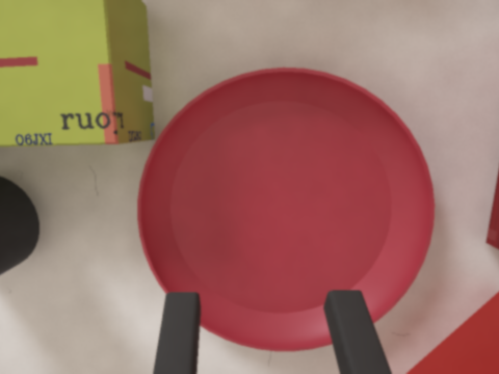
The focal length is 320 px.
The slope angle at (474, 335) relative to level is 90°.
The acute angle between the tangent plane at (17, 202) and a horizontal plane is 90°.
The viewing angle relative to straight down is 10°.
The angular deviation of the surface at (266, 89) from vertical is 47°.
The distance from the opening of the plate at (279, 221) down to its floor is 13 mm.
